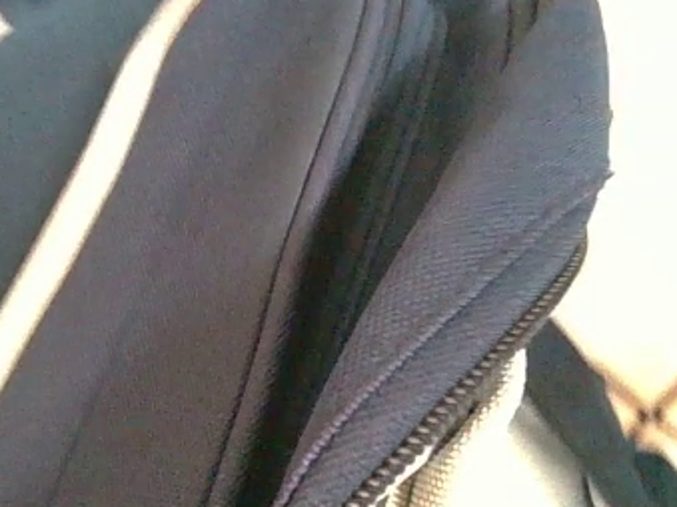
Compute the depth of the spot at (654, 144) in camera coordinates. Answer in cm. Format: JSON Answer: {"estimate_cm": 36.4}
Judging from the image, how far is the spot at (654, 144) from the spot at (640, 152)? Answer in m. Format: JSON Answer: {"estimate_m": 0.008}
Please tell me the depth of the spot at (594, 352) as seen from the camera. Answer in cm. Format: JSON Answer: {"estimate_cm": 30.6}
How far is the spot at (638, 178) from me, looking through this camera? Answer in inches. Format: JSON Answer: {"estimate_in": 13.9}
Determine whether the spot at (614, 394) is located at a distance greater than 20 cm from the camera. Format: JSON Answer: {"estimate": true}
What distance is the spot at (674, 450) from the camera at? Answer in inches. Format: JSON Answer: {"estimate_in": 11.3}
